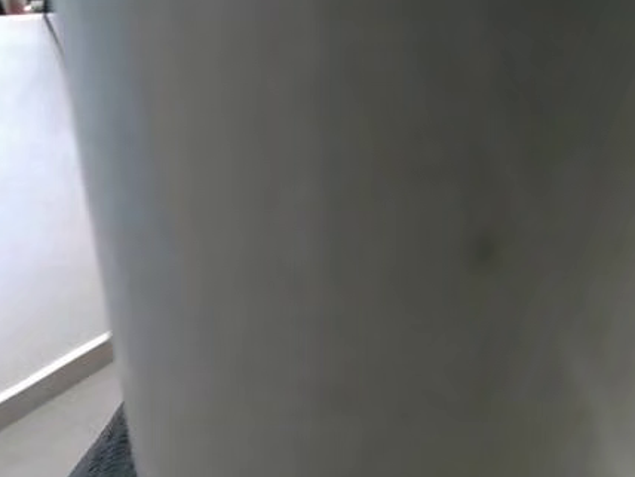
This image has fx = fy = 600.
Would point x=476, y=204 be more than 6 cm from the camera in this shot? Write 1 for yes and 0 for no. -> 0
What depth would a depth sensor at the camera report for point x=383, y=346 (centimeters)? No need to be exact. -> 5 cm
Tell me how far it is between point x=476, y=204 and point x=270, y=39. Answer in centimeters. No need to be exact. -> 2 cm
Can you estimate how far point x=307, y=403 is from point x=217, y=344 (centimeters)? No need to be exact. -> 1 cm
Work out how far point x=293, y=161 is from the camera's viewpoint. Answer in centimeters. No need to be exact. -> 5 cm
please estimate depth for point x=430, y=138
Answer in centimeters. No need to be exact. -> 4 cm
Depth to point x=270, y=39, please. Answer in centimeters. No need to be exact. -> 4 cm
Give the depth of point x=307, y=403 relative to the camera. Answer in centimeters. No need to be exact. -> 5 cm
